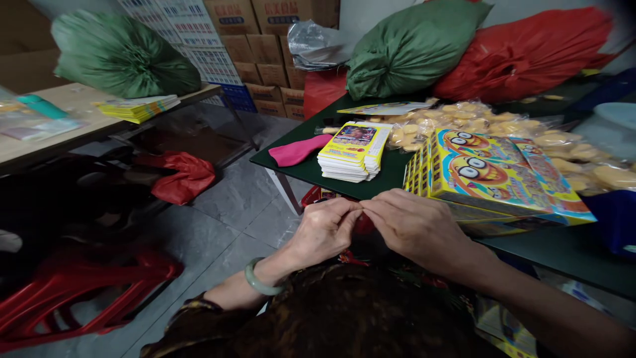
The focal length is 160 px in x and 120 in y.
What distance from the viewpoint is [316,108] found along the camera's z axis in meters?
1.363

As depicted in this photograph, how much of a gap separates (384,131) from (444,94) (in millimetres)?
597

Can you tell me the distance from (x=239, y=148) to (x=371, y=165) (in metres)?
1.575

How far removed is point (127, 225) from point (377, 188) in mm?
1655

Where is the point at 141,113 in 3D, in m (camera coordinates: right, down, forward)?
(-0.782, -0.379, 0.699)

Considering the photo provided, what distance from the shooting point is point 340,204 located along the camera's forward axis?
0.569 feet

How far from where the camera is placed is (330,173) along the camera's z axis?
0.380m

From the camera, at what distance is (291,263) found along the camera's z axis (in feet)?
0.542

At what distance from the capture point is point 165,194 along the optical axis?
3.931 ft

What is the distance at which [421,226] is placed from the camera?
12.4 cm

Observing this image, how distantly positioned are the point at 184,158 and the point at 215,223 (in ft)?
2.185

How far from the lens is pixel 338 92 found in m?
1.124

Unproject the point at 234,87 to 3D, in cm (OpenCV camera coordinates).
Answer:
(-96.0, -138.6, 183.4)

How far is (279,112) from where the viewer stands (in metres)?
2.035

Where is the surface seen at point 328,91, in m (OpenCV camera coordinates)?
(0.086, -0.858, 1.181)

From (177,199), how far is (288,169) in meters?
1.248

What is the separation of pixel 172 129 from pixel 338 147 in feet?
4.281

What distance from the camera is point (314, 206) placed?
17.5 centimetres
